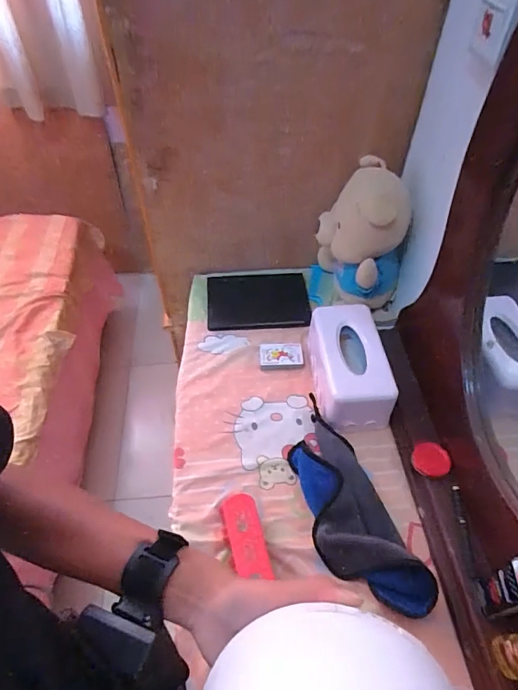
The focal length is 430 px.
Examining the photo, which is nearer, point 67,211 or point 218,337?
point 218,337

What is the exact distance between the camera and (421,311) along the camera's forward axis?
0.854m

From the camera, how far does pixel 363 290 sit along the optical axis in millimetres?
919

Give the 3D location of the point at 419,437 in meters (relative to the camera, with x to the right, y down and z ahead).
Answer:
(0.288, 0.170, 0.761)

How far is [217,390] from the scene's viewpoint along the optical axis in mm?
866

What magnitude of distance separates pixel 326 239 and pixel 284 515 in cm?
55.4

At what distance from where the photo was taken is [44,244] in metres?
1.557

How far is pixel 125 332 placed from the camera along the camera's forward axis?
1915mm

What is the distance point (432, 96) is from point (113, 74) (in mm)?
549

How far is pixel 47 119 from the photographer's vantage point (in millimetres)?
1644

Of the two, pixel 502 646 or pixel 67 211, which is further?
pixel 67 211

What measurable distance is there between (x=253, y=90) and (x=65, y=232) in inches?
40.38

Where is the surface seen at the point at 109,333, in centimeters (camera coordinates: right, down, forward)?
(-66.1, -3.9, 192.4)

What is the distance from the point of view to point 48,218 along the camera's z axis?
159.8 cm

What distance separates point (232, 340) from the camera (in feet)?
3.161

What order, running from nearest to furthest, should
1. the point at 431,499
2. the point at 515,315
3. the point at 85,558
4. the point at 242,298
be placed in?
the point at 85,558 < the point at 431,499 < the point at 515,315 < the point at 242,298

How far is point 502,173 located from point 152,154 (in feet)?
2.311

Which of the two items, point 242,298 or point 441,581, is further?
point 242,298

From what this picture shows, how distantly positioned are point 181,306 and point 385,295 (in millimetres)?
547

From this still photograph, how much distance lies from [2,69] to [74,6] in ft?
1.201

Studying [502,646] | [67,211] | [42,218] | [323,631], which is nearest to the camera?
[323,631]

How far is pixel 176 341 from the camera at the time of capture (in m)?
1.299

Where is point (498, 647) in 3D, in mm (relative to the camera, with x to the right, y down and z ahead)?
(313, 395, 521)
